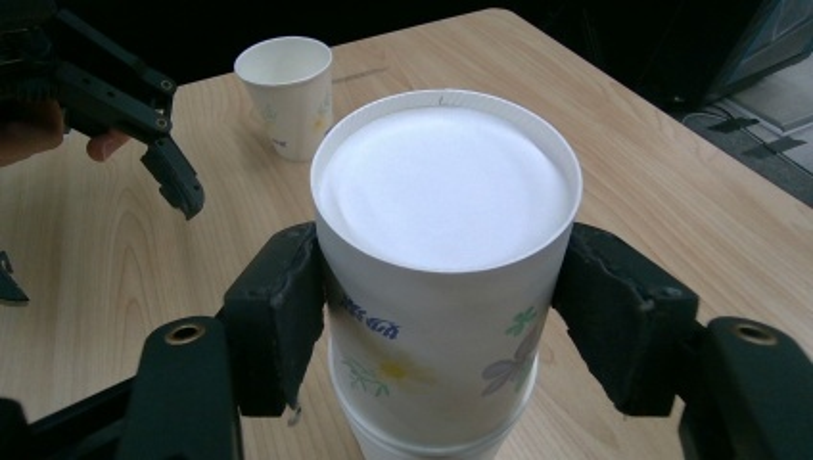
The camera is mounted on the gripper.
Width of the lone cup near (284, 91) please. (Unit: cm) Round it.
About 6 centimetres across.

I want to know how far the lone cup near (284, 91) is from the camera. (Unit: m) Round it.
I'd estimate 0.30 metres.

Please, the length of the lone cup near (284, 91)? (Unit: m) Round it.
I'd guess 0.09 metres.

